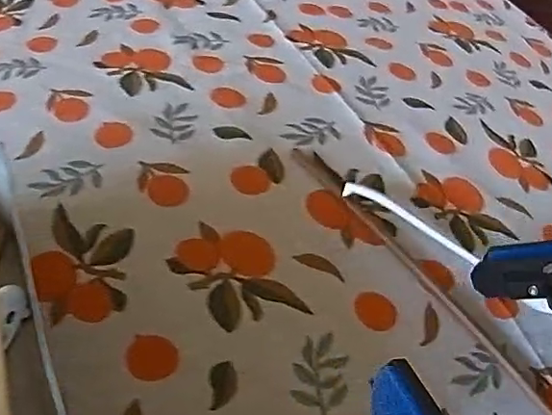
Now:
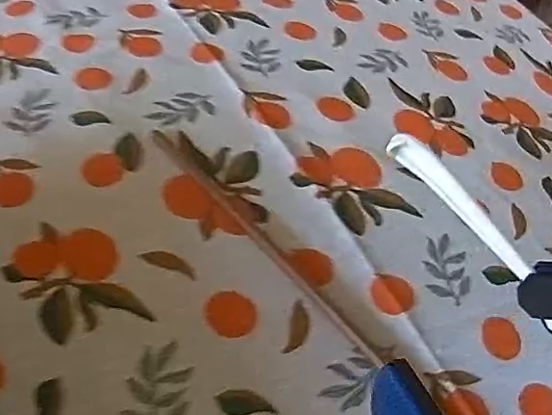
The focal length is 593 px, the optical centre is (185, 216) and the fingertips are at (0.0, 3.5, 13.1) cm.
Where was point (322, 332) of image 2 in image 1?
[449, 330]
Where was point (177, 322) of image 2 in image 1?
[331, 315]
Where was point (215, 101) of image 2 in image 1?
[340, 128]
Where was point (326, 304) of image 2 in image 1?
[453, 307]
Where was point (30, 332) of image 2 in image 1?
[200, 319]
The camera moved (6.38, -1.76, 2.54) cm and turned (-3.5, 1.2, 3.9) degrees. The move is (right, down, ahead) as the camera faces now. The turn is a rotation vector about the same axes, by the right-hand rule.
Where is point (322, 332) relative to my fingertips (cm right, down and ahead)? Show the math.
Same point in image 1: (449, 330)
Lens distortion: too large to triangulate
Depth by eye ≈ 22.9 cm
Right of the camera ≈ 5.5 cm
Down from the camera ≈ 4.6 cm
Offset = (right, down, depth) - fingertips = (5.5, 4.6, 22.9) - (0.0, 3.5, 13.1) = (5.5, 1.1, 9.8) cm
Between the fingers? no
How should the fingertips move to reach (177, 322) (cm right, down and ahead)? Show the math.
Same point in image 1: (331, 315)
Lens distortion: small
Without the rotation = (331, 315) rotated by (3.5, -1.2, -3.9) degrees = (322, 268)
Shift in x = 322 - 177 = 145 px
Pixels from centre = 322 - 185 = 137 px
Depth = (focal length · move right - pixels from centre · move ahead) / shift = (593 · 6.38 - 137 · 2.54) / 145 = (3783.34 - 347.98) / 145 = 3435.36 / 145 = 23.7 cm
Right of the camera = (x - centre x) · depth / focal length = (177 - 185) · 23.7 / 593 = -0.3 cm
Down from the camera = (y - centre y) · depth / focal length = (322 - 216) · 23.7 / 593 = 4.2 cm
Offset = (right, down, depth) - fingertips = (-0.3, 4.2, 23.7) - (0.0, 3.5, 13.1) = (-0.3, 0.7, 10.6) cm
Between the fingers? no
